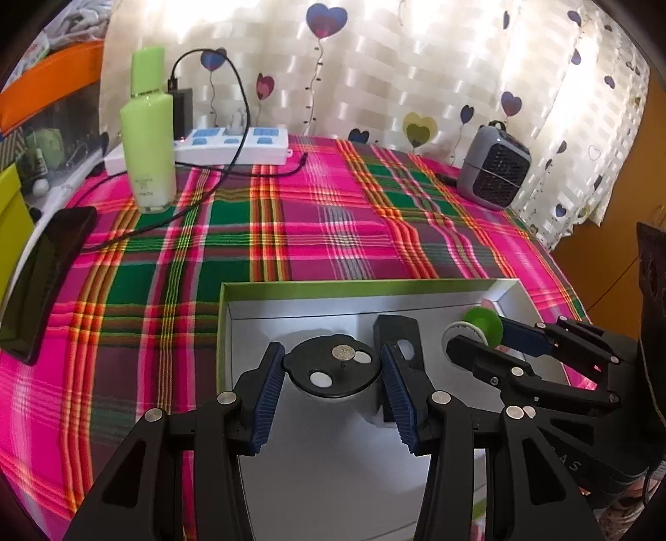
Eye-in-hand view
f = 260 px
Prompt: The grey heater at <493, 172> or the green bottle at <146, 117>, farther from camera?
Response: The grey heater

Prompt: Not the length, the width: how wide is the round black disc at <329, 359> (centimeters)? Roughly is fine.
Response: ~4 centimeters

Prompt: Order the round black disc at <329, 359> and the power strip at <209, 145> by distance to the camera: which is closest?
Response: The round black disc

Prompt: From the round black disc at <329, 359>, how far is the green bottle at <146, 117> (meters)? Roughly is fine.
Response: ~0.21 meters

